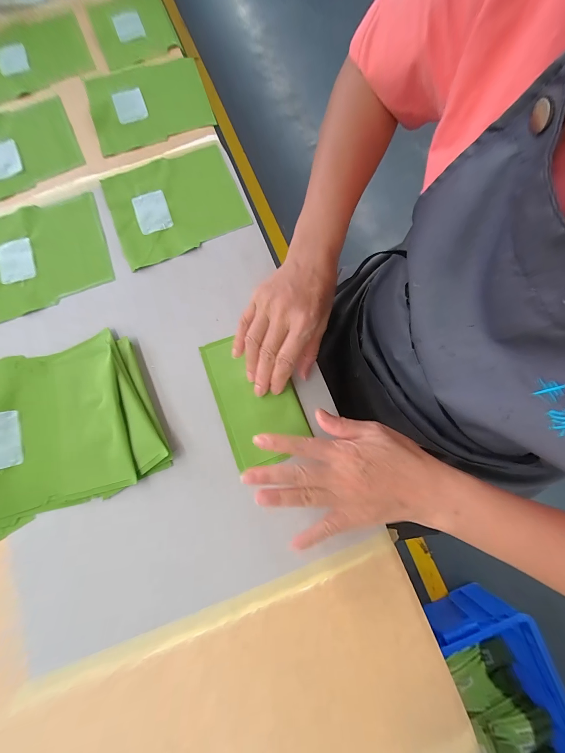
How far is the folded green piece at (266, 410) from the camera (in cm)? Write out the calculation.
Edge pixels: (230, 337), (273, 464)
Real size ≈ 15.1 cm
Size in pixels = √((273 - 230)² + (464 - 337)²) = 134 px
Focal length ≈ 280 px
Distance from the camera = focal length · real size / size in pixels = 280 · 15.1 / 134 = 31.6 cm
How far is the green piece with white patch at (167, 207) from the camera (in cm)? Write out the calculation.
Edge pixels: (115, 227), (235, 183)
Real size ≈ 17.0 cm
Size in pixels = √((235 - 115)² + (227 - 183)²) = 128 px
Distance from the camera = focal length · real size / size in pixels = 280 · 17.0 / 128 = 37.2 cm
